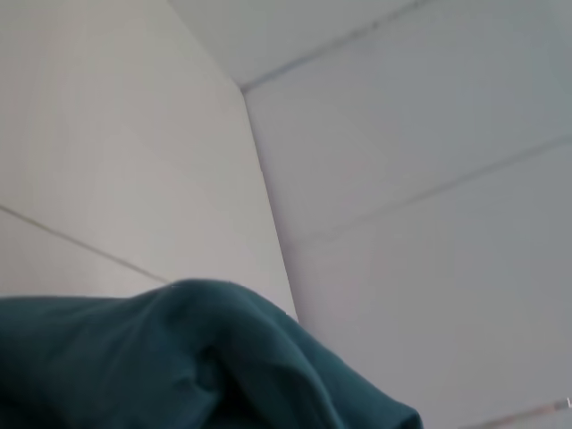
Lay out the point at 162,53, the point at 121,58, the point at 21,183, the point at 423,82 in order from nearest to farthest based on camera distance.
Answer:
the point at 21,183 < the point at 121,58 < the point at 162,53 < the point at 423,82

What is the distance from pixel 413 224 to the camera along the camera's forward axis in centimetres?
93.5

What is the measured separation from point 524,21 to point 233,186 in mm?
576

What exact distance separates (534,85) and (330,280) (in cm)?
47.3

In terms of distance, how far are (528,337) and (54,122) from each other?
2.288ft

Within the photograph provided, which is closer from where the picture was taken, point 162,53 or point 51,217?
point 51,217

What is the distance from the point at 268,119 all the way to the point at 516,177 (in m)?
0.499

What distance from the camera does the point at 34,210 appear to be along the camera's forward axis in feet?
1.412

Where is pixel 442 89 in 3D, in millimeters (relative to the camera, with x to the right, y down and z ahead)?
(291, -231, 981)

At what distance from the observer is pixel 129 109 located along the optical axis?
0.657m

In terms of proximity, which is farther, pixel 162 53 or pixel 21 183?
pixel 162 53

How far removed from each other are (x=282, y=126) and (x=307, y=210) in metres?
0.199

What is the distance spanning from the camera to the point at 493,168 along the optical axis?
2.969 ft

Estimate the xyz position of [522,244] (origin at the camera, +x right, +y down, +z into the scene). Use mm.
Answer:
(375, 40, 851)

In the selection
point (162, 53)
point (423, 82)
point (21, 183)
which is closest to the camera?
point (21, 183)

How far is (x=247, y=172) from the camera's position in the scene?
1001 millimetres

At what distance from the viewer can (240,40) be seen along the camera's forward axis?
41.39 inches

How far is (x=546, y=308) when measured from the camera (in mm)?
809

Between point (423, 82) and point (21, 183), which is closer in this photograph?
point (21, 183)

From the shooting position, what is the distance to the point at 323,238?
1.002 m

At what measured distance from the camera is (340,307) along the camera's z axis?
944 millimetres

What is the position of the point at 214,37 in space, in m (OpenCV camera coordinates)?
(-0.125, -0.342, 1.037)

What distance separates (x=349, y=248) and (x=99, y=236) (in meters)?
0.558
